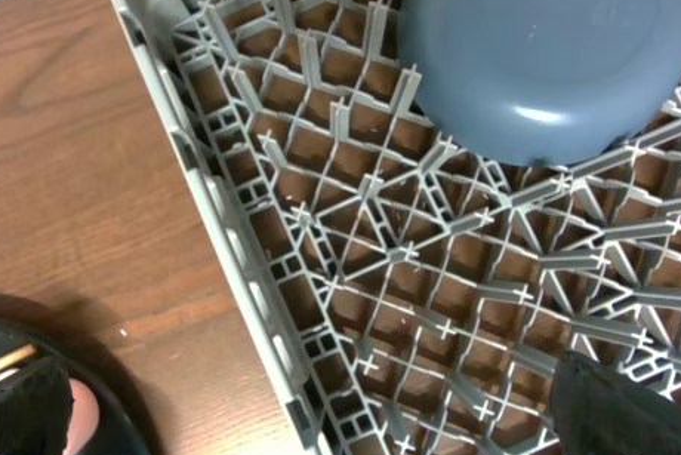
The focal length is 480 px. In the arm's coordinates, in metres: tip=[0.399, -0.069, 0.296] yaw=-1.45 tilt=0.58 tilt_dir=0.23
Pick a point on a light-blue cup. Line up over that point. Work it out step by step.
Light-blue cup: pixel (545, 37)
Where the gripper would land: (332, 315)
Gap right in the image ≈ 0.139 m
Gap up in the image ≈ 0.182 m
Image right, in the arm's axes = (cos(yaw), sin(yaw)) = (cos(-1.45), sin(-1.45)) = (0.121, -0.993)
Image up, in the arm's axes = (-sin(yaw), cos(yaw)) = (0.993, 0.121)
Move = gap right × image right + gap up × image up = 0.139 × (0.121, -0.993) + 0.182 × (0.993, 0.121) = (0.198, -0.116) m
Target = tip + move = (0.399, -0.069) + (0.198, -0.116) = (0.597, -0.185) m
Distance to move = √(0.198² + (-0.116)²) = 0.229 m
Lined up before moving (within 0.02 m)? 0.229 ≥ 0.02, so no
